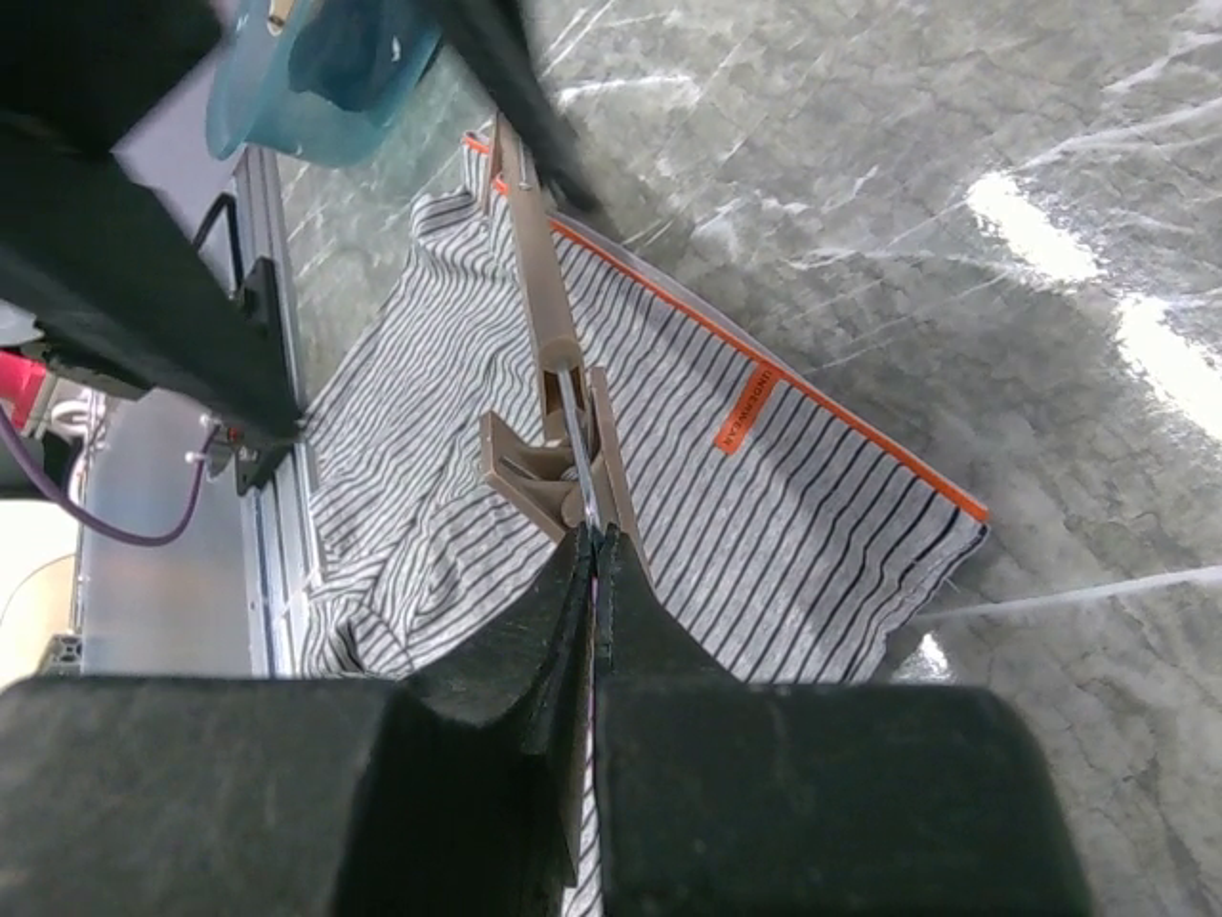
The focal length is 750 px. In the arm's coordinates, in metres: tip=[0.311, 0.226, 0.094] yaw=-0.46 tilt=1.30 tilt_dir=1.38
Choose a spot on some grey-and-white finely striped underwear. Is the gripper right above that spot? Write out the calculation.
Grey-and-white finely striped underwear: pixel (799, 535)
Going straight down, the gripper lands at: (819, 590)
Offset right in the picture ≈ -0.005 m
Offset up in the picture ≈ 0.015 m
Picture right, in the arm's axes = (cos(yaw), sin(yaw)) = (cos(-0.46), sin(-0.46)) = (0.896, -0.444)
Picture up, in the arm's axes = (-sin(yaw), cos(yaw)) = (0.444, 0.896)
Move = offset right × picture right + offset up × picture up = -0.005 × (0.896, -0.444) + 0.015 × (0.444, 0.896) = (0.002, 0.016) m
Target = tip + move = (0.311, 0.226) + (0.002, 0.016) = (0.313, 0.242) m
Length of the move = √(0.002² + 0.016²) = 0.016 m
Lined up (within 0.02 m)? 0.016 < 0.02, so yes
